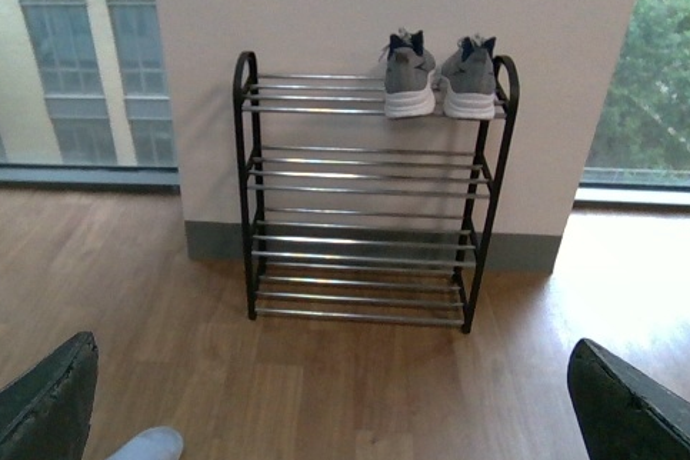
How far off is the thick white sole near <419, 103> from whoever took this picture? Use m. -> About 0.992 m from the camera.
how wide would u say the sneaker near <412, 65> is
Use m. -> Roughly 0.081 m.
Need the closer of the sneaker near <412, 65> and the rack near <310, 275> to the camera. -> The closer one is the sneaker.
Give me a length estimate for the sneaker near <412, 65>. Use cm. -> Maybe 13.7 cm.
